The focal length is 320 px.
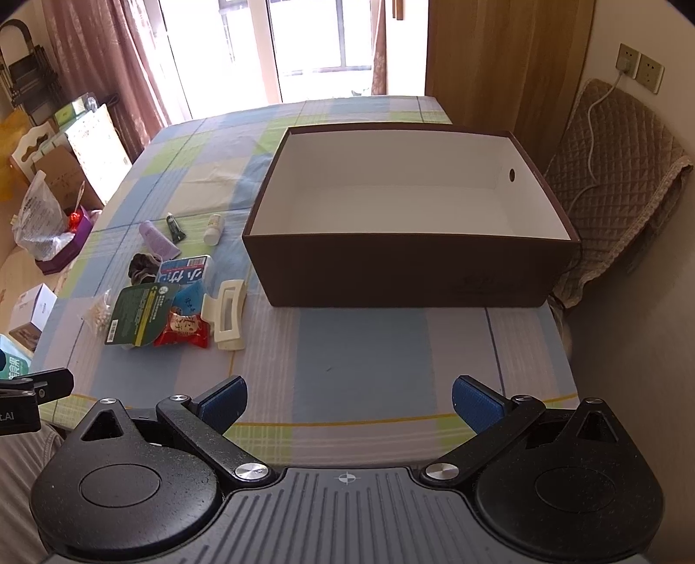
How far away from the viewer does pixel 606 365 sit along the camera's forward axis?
710mm

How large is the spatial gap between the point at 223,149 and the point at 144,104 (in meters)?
1.252

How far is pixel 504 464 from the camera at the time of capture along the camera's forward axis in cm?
5.6

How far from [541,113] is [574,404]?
91.4 centimetres

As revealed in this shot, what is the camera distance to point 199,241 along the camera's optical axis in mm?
474

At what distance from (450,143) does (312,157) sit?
0.216 m

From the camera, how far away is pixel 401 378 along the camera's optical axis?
0.331m

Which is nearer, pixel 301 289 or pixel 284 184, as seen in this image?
pixel 301 289

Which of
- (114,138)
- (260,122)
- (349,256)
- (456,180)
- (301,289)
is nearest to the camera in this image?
(349,256)

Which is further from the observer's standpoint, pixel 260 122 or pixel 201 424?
pixel 260 122

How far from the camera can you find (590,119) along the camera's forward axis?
584 millimetres

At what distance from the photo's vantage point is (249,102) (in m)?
1.724

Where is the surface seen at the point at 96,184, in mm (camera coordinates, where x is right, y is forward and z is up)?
(-1073, 1023, 500)

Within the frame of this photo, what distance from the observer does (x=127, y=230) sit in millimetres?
515

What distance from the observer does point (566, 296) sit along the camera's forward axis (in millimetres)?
754

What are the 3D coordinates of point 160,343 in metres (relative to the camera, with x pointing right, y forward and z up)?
(-0.218, 0.336, -0.050)

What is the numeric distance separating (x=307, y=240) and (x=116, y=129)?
179.1cm

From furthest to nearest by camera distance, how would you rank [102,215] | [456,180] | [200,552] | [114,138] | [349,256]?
[114,138] → [102,215] → [456,180] → [349,256] → [200,552]

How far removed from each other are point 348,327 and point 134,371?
0.282m

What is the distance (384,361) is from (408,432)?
0.269ft

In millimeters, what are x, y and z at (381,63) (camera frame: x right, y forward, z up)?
(171, 1285, 1168)

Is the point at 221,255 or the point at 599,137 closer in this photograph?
the point at 221,255

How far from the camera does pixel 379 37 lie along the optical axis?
3.840ft
